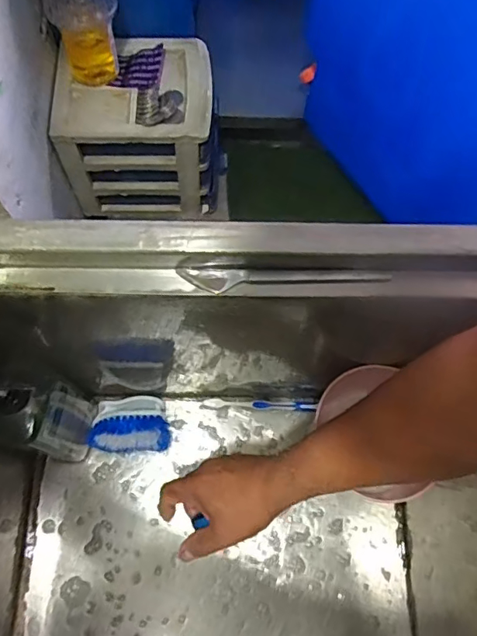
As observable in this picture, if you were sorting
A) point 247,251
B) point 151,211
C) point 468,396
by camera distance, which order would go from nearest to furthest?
1. point 468,396
2. point 247,251
3. point 151,211

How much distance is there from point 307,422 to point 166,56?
52.5cm

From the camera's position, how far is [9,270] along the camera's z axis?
1.302 feet

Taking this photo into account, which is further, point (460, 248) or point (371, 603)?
point (371, 603)

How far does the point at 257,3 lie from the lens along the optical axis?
783mm

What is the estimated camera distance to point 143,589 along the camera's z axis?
68.1cm

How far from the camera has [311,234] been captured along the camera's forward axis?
0.387m

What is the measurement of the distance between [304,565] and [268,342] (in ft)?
1.104

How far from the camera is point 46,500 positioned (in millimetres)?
711

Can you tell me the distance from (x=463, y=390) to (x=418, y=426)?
0.042 metres

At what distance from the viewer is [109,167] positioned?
58.2 centimetres

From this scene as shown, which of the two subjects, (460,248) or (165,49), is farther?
(165,49)

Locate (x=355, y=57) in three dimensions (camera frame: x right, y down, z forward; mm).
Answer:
(131, -291, 563)

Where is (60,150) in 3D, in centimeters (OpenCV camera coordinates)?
(-19.5, -18.3, 54.9)

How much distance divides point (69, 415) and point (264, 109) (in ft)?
1.811

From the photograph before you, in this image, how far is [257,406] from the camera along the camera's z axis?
0.762 m

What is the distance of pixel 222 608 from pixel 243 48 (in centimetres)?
81.8

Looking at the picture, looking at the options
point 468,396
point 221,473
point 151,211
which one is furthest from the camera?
point 151,211

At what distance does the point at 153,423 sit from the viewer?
695mm

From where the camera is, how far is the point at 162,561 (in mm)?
693

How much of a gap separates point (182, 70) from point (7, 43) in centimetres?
20.2

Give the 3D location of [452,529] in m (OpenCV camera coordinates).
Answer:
(0.314, 0.309, 0.739)
